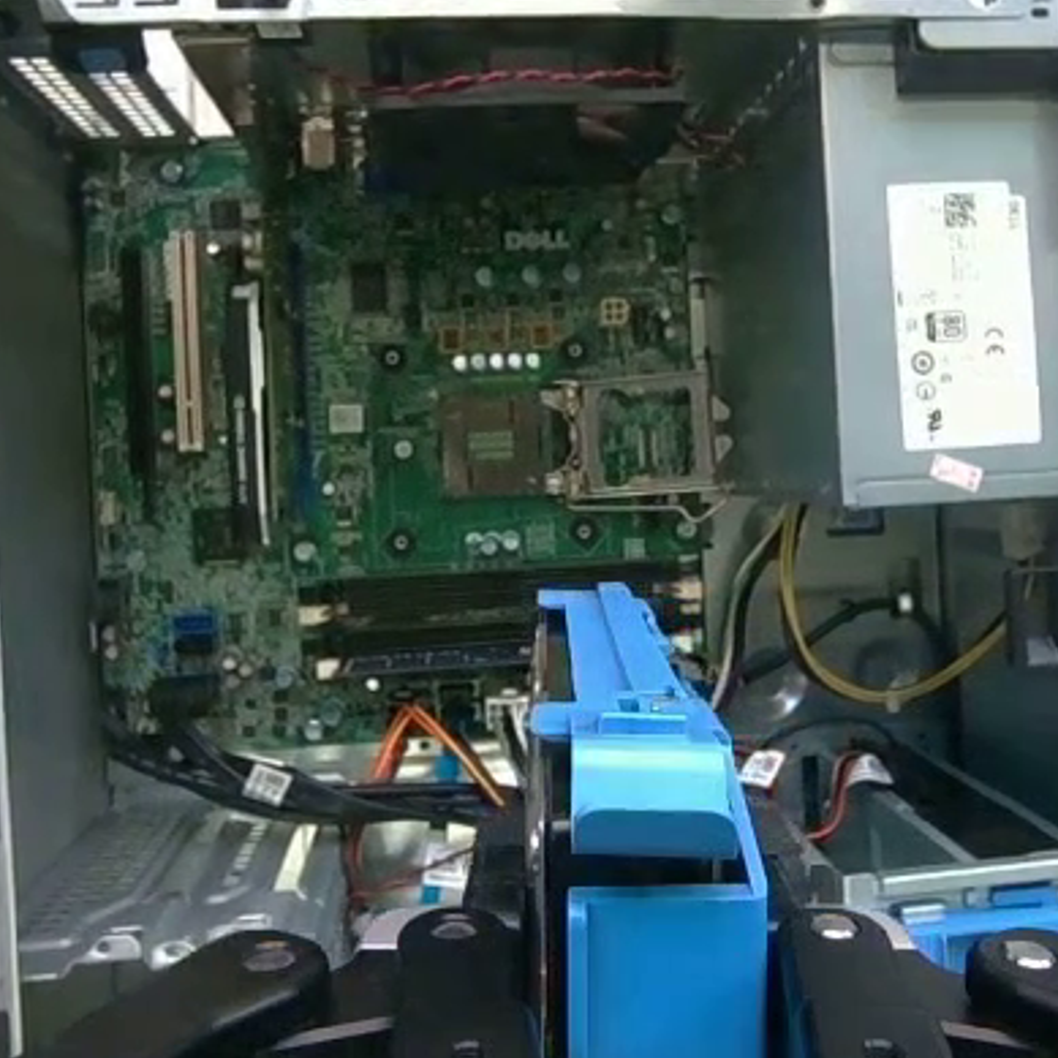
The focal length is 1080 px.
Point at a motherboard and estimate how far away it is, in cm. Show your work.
Pixel: (387, 414)
Edge pixels: (92, 448), (715, 427)
Size in the image = sqrt((715 - 92)**2 + (448 - 427)**2) = 623 px
True size ~ 24.7 cm
Distance from the camera = focal length * true size / size in the image = 1080 * 24.7 / 623 = 42.8 cm
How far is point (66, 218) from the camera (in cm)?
42.0
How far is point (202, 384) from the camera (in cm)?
42.3
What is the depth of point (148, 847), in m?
0.38
